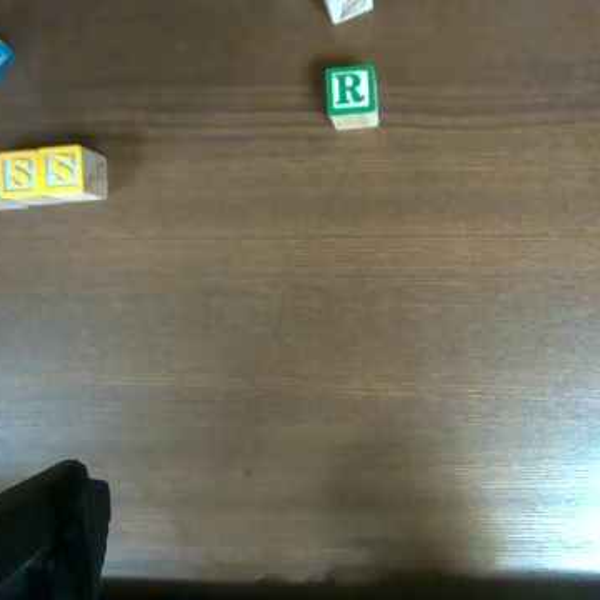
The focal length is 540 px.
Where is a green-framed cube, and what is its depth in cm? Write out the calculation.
Location: (352, 94)
Endpoints: (350, 67), (354, 129)
Size in pixels = √((354 − 350)² + (129 − 67)²) = 62 px
Real size ≈ 3.7 cm
Depth = focal length × real size / size in pixels = 540 × 3.7 / 62 = 32.2 cm
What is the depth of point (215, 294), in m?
0.379
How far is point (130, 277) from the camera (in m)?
0.384
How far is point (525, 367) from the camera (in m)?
0.361
